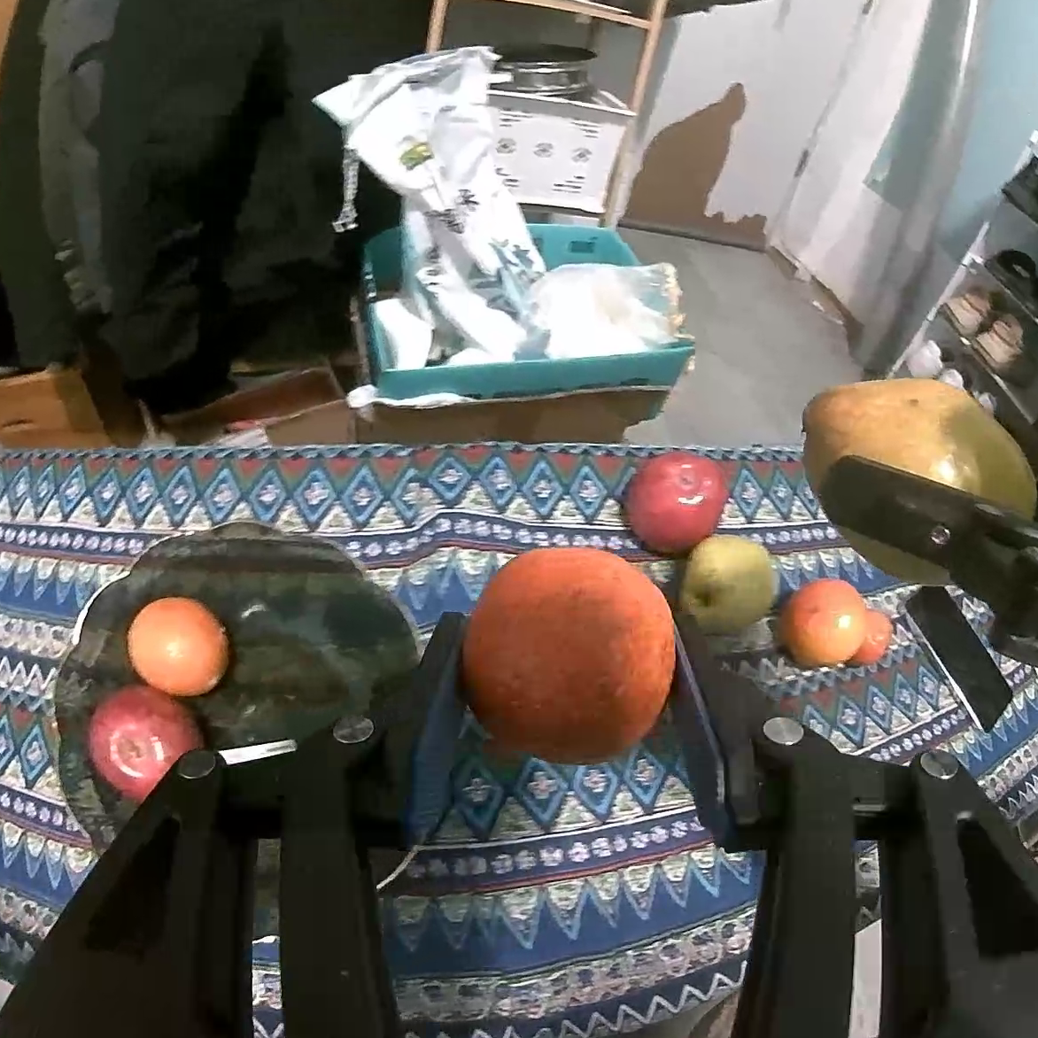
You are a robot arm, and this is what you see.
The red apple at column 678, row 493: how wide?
6.8 centimeters
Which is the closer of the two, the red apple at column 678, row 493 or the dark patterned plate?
the dark patterned plate
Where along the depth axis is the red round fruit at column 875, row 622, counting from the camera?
36.4 centimeters
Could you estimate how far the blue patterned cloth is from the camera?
22.5 centimeters
